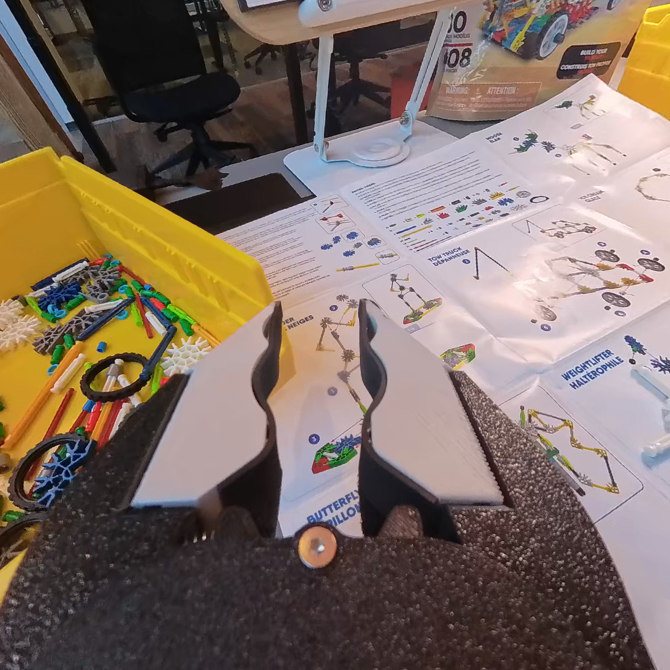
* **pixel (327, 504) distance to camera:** 18cm
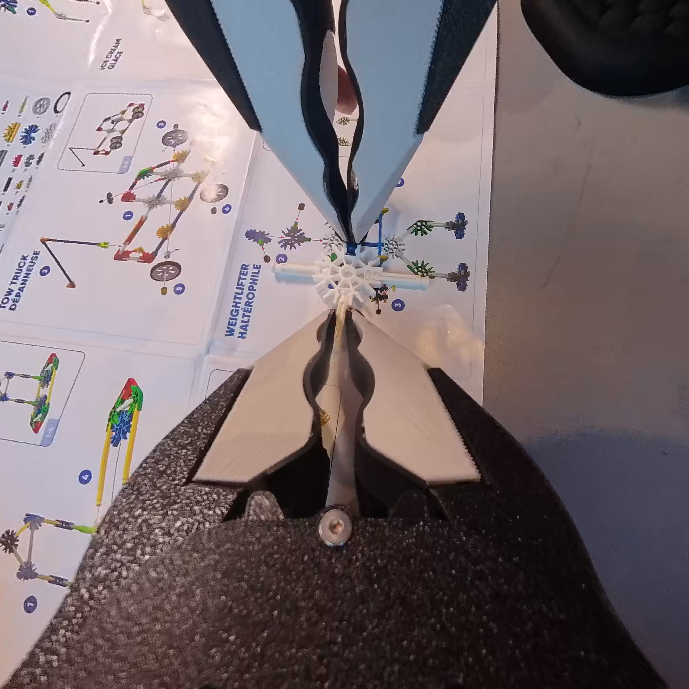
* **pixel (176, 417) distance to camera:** 15cm
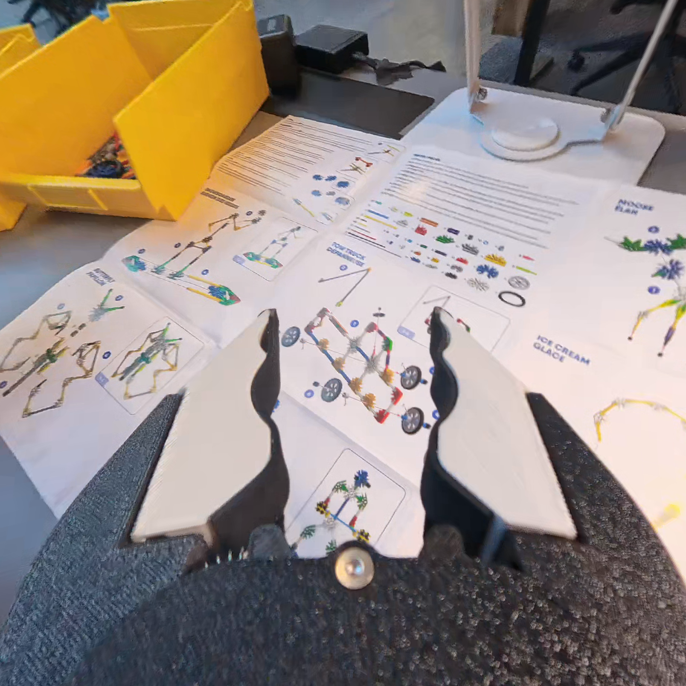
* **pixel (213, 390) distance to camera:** 9cm
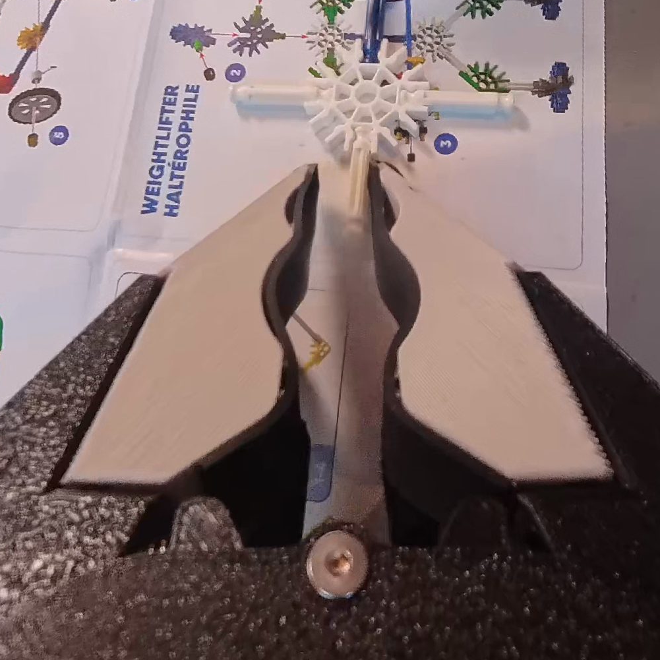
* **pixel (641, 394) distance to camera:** 8cm
